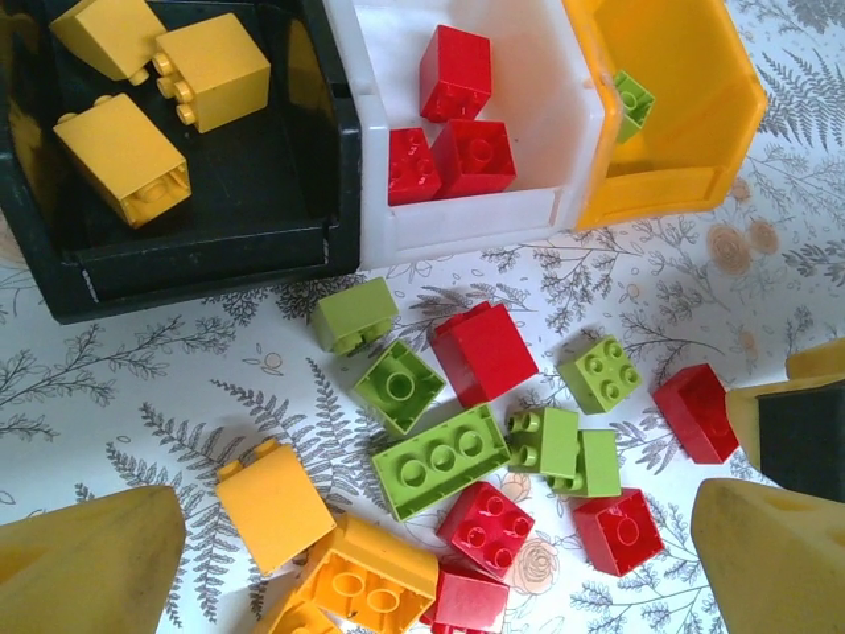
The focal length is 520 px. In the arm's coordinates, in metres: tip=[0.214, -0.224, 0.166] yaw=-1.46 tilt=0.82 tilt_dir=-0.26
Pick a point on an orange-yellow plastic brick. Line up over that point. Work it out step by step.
Orange-yellow plastic brick: pixel (271, 501)
Where the gripper would land: (326, 492)
Offset right in the image ≈ -0.021 m
Offset up in the image ≈ -0.003 m
Image right, in the arm's axes = (cos(yaw), sin(yaw)) = (cos(-1.46), sin(-1.46)) = (0.111, -0.994)
Image up, in the arm's axes = (-sin(yaw), cos(yaw)) = (0.994, 0.111)
Move = offset right · image right + offset up · image up = -0.021 · (0.111, -0.994) + (-0.003) · (0.994, 0.111) = (-0.005, 0.021) m
Target = tip + move = (0.214, -0.224) + (-0.005, 0.021) = (0.209, -0.203) m
Length of the move = √((-0.005)² + 0.021²) = 0.022 m
Lined up before moving (within 0.02 m)? 0.022 ≥ 0.02, so no
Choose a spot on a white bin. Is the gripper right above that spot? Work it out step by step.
White bin: pixel (547, 99)
Where the gripper would land: (326, 492)
Offset right in the image ≈ 0.098 m
Offset up in the image ≈ 0.188 m
Image right, in the arm's axes = (cos(yaw), sin(yaw)) = (cos(-1.46), sin(-1.46)) = (0.111, -0.994)
Image up, in the arm's axes = (-sin(yaw), cos(yaw)) = (0.994, 0.111)
Move = offset right · image right + offset up · image up = 0.098 · (0.111, -0.994) + 0.188 · (0.994, 0.111) = (0.198, -0.077) m
Target = tip + move = (0.214, -0.224) + (0.198, -0.077) = (0.412, -0.301) m
Length of the move = √(0.198² + (-0.077)²) = 0.212 m
Lined up (within 0.02 m)? 0.212 ≥ 0.02, so no
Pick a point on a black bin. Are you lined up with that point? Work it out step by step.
Black bin: pixel (110, 267)
Where the gripper would land: (326, 492)
Offset right in the image ≈ -0.086 m
Offset up in the image ≈ 0.081 m
Image right, in the arm's axes = (cos(yaw), sin(yaw)) = (cos(-1.46), sin(-1.46)) = (0.111, -0.994)
Image up, in the arm's axes = (-sin(yaw), cos(yaw)) = (0.994, 0.111)
Move = offset right · image right + offset up · image up = -0.086 · (0.111, -0.994) + 0.081 · (0.994, 0.111) = (0.071, 0.094) m
Target = tip + move = (0.214, -0.224) + (0.071, 0.094) = (0.285, -0.130) m
Length of the move = √(0.071² + 0.094²) = 0.118 m
Lined up (within 0.02 m)? 0.118 ≥ 0.02, so no
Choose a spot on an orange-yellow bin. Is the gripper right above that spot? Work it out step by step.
Orange-yellow bin: pixel (679, 46)
Where the gripper would land: (326, 492)
Offset right in the image ≈ 0.204 m
Offset up in the image ≈ 0.260 m
Image right, in the arm's axes = (cos(yaw), sin(yaw)) = (cos(-1.46), sin(-1.46)) = (0.111, -0.994)
Image up, in the arm's axes = (-sin(yaw), cos(yaw)) = (0.994, 0.111)
Move = offset right · image right + offset up · image up = 0.204 · (0.111, -0.994) + 0.260 · (0.994, 0.111) = (0.281, -0.174) m
Target = tip + move = (0.214, -0.224) + (0.281, -0.174) = (0.495, -0.398) m
Length of the move = √(0.281² + (-0.174)²) = 0.331 m
Lined up (within 0.02 m)? 0.331 ≥ 0.02, so no
